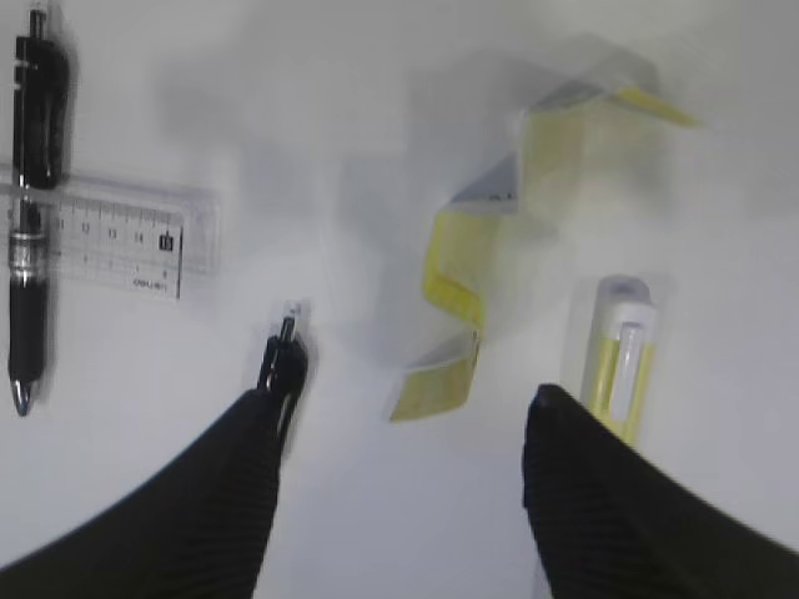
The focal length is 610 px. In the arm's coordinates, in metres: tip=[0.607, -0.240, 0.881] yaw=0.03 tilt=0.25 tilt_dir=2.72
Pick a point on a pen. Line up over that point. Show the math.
Pen: at (43, 69)
Spot straight below the gripper: (445, 280)
Error right in the picture ≈ -0.137 m
Error up in the picture ≈ 0.062 m
Picture right, in the arm's axes = (cos(yaw), sin(yaw)) = (cos(0.03), sin(0.03)) = (1.000, 0.030)
Picture up, in the arm's axes = (-sin(yaw), cos(yaw)) = (-0.030, 1.000)
Move = error right * picture right + error up * picture up = -0.137 * (1.000, 0.030) + 0.062 * (-0.030, 1.000) = (-0.139, 0.058) m
New position = tip + move = (0.607, -0.240) + (-0.139, 0.058) = (0.468, -0.182) m
Length of the move = sqrt((-0.139)^2 + 0.058^2) = 0.151 m
Already lined up (within 0.02 m)? 0.151 >= 0.02, so no
